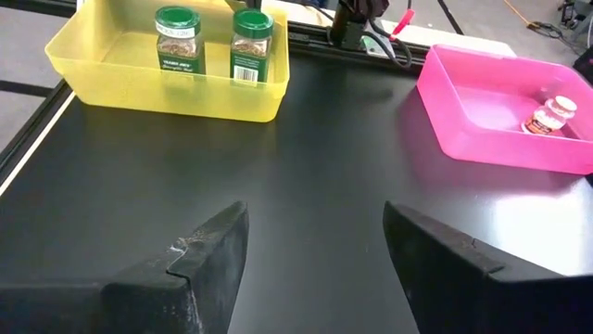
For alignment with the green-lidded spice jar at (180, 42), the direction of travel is left.
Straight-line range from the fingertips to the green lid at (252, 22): 281 mm.
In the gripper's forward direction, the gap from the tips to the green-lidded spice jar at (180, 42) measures 236 mm.
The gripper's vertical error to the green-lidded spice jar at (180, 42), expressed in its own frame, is 66 mm up.
